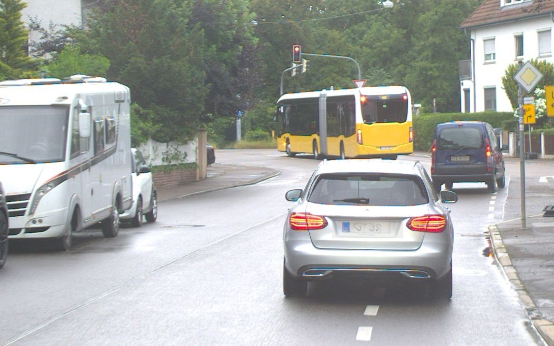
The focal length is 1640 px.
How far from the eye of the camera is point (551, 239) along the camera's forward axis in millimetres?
26044

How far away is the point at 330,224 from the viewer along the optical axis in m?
16.0

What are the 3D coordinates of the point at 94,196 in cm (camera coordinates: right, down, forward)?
(-277, 36, 2496)

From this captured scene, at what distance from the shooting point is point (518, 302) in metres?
16.8

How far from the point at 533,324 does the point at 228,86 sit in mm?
42547

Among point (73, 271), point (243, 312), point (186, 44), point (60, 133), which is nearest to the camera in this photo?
point (243, 312)

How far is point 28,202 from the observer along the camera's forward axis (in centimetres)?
2387

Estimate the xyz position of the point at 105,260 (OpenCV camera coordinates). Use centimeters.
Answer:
(-231, 118, 2217)

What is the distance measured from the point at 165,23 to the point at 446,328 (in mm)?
39018

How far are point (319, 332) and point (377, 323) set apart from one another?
101 cm

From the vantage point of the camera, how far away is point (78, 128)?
85.6 ft

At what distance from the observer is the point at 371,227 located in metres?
16.0

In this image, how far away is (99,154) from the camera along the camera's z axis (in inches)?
1002

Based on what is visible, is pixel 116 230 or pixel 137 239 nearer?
pixel 137 239

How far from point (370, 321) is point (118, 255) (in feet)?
26.6

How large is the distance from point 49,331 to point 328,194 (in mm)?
3347

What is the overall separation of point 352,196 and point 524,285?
3.50 metres

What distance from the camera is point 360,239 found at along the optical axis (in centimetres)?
1594

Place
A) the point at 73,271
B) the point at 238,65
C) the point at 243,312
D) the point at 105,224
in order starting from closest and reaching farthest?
the point at 243,312 → the point at 73,271 → the point at 105,224 → the point at 238,65

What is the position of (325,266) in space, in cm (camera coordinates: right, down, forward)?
(48, 90, 1594)

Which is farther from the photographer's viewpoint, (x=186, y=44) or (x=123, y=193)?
(x=186, y=44)

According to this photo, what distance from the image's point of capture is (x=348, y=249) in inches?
628
